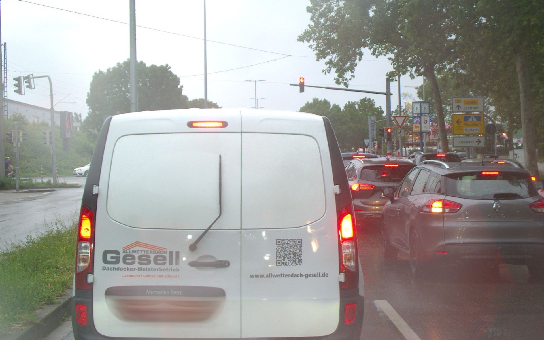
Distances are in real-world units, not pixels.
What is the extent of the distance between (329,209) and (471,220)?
6.17 metres

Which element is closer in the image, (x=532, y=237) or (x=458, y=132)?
(x=532, y=237)

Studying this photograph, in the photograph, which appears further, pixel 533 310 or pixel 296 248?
pixel 533 310

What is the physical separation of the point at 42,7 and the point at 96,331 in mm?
1844

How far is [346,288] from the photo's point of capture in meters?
5.52

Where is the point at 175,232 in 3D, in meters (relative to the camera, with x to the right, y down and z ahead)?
(-0.54, 0.37, 5.49)

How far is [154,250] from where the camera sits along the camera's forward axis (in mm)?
5490

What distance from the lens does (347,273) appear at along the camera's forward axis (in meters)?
5.53

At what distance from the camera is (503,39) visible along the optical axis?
32370mm

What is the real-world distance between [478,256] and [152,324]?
261 inches

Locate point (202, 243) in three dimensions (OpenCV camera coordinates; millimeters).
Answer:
(-380, 428, 5468)

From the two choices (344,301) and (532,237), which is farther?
(532,237)

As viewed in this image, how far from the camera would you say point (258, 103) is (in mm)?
5558

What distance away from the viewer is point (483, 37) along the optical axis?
38342 millimetres

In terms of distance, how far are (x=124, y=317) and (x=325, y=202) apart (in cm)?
130

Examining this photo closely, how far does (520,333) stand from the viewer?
1134 centimetres

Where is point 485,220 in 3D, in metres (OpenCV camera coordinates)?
(2.51, 0.63, 11.35)

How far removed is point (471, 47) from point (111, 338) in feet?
113

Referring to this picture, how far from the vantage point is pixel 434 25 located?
34.5 meters

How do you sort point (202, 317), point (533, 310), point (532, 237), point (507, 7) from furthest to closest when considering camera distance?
point (507, 7) → point (532, 237) → point (533, 310) → point (202, 317)

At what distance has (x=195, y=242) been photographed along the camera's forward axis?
5469 mm

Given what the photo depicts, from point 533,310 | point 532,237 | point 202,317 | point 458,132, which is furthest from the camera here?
point 458,132

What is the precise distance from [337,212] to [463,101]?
38.9m
